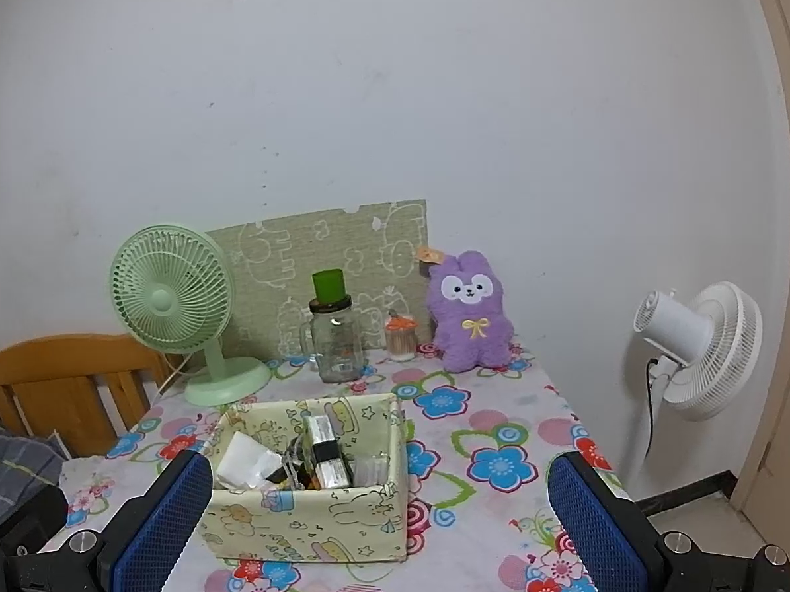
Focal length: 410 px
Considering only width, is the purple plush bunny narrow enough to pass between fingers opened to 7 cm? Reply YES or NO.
NO
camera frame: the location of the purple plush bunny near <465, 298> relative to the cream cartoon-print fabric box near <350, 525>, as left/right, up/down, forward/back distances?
16.8 cm to the right; 22.0 cm up; 36.5 cm forward
